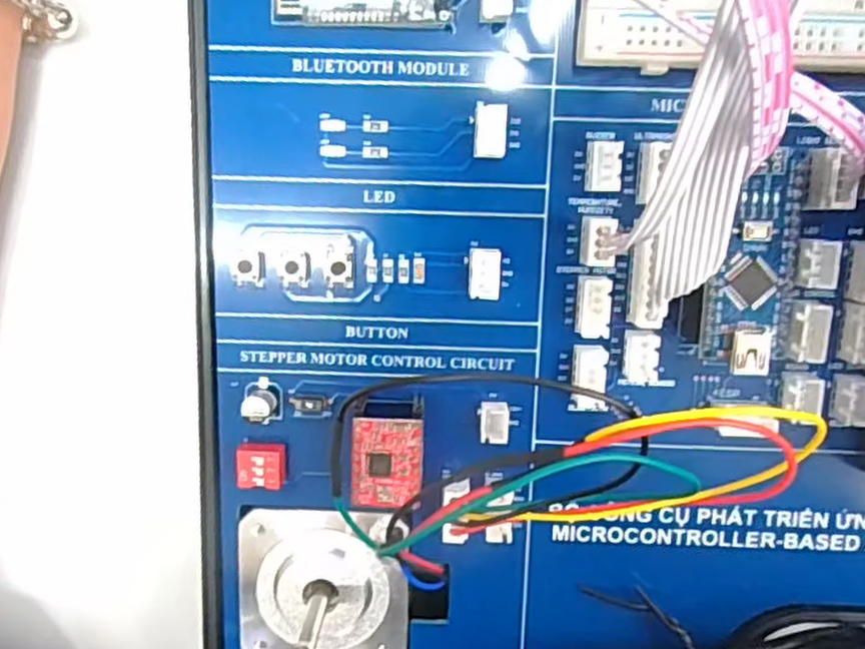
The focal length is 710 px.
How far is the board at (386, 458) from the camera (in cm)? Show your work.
Edge pixels: (386, 418), (386, 509)
True size ≈ 2.1 cm
Apparent size = 509 - 418 = 91 px
Depth = focal length * true size / apparent size = 710 * 2.1 / 91 = 16.4 cm
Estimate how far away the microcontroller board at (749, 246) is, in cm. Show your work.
Edge pixels: (779, 147), (743, 376)
True size ≈ 4.9 cm
Apparent size = sqrt((779 - 743)^2 + (376 - 147)^2) = 232 px
Depth = focal length * true size / apparent size = 710 * 4.9 / 232 = 15.0 cm
